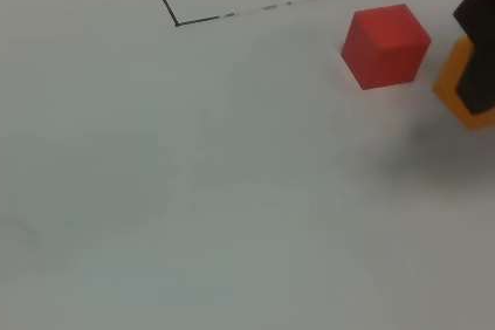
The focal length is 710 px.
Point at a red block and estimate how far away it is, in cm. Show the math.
Pixel: (387, 43)
Edges: (341, 53), (429, 39)
Size in the image = √((429 - 341)² + (53 - 39)²) = 89 px
Physical size ≈ 6.2 cm
Distance = focal length × physical size / size in the image = 710 × 6.2 / 89 = 49.5 cm
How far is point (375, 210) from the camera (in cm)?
43.7
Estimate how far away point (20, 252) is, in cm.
41.0
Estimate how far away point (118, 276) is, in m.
0.40
